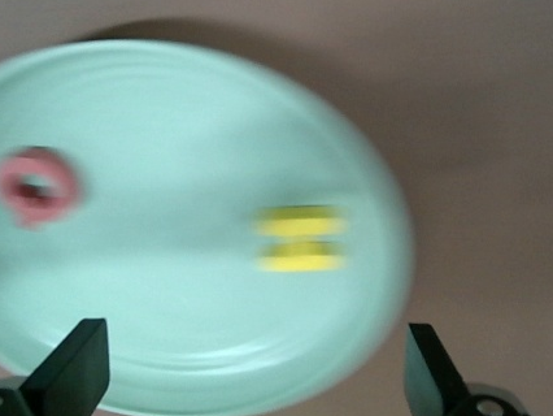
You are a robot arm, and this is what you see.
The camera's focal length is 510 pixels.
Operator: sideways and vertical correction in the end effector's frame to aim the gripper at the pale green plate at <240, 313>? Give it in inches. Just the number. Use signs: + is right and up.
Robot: (-0.6, -0.9)
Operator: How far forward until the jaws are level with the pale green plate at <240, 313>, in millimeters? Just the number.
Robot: 83
